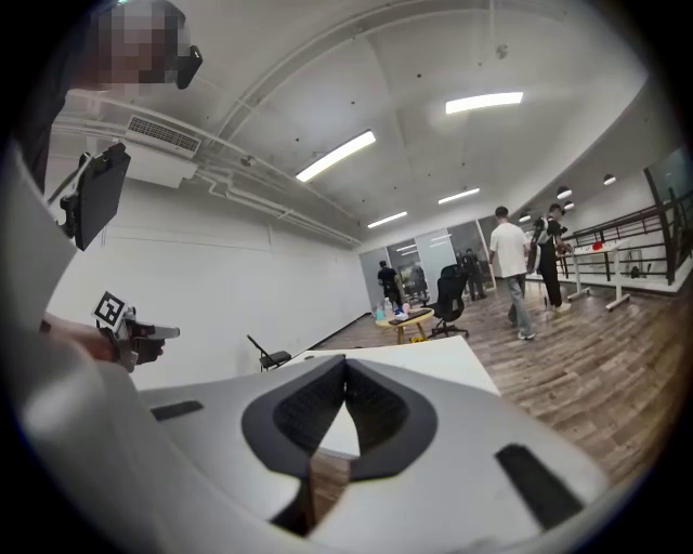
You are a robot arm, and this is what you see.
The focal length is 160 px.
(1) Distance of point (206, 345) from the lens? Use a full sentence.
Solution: Measured from the camera, point (206, 345) is 1668 mm away.
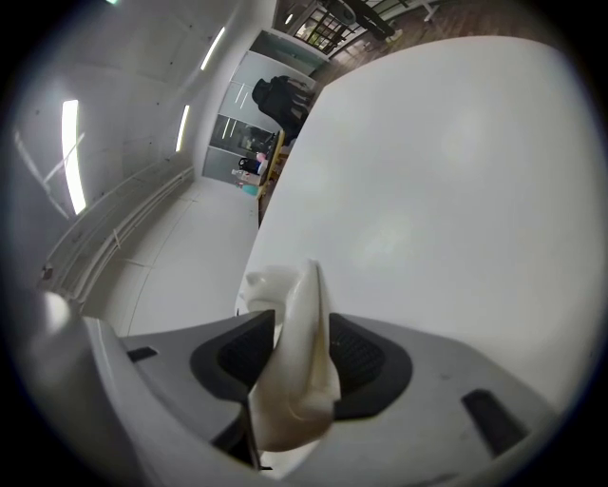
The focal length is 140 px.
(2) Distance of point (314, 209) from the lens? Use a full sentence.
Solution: Measured from the camera, point (314, 209) is 180 mm away.
